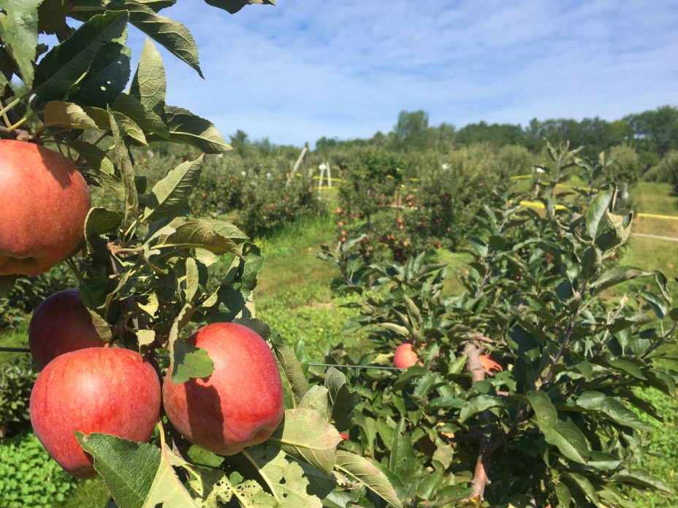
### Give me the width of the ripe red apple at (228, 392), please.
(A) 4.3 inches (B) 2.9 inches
(B) 2.9 inches

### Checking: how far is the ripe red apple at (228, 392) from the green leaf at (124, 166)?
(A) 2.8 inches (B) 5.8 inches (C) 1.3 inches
(B) 5.8 inches

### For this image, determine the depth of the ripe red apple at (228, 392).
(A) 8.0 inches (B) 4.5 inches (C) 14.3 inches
(C) 14.3 inches

